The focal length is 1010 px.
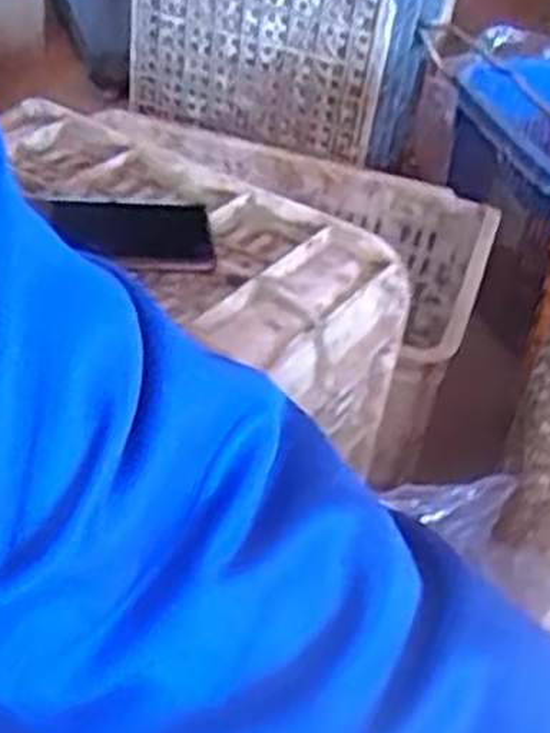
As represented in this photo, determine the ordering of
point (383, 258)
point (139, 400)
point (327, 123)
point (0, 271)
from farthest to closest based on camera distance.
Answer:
1. point (327, 123)
2. point (383, 258)
3. point (139, 400)
4. point (0, 271)

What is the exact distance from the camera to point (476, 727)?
0.911 feet

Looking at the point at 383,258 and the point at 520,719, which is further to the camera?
the point at 383,258

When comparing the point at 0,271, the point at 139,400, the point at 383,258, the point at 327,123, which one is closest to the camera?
the point at 0,271

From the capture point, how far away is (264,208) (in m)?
0.690

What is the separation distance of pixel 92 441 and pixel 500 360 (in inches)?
47.38

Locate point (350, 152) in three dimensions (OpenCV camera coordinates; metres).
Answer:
(0.096, -0.279, 1.380)

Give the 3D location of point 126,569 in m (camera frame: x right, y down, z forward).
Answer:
(-0.041, 0.056, 0.272)

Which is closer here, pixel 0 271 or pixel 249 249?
pixel 0 271

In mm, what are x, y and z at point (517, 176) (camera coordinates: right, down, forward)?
(310, -240, 1360)

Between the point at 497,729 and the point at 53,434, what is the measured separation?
0.147 m

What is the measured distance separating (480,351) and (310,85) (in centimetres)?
42.6

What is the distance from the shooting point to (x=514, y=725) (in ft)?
0.909

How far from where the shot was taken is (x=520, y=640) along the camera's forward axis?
300 millimetres

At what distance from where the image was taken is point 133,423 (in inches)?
10.79

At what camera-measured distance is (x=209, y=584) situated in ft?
0.916

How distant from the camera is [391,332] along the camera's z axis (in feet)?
2.235

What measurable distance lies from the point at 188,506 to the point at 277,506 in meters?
0.030

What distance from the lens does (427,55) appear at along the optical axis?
1.489 m

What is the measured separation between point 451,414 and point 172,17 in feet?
2.117

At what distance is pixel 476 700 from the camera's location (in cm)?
28.1

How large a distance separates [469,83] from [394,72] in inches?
4.11
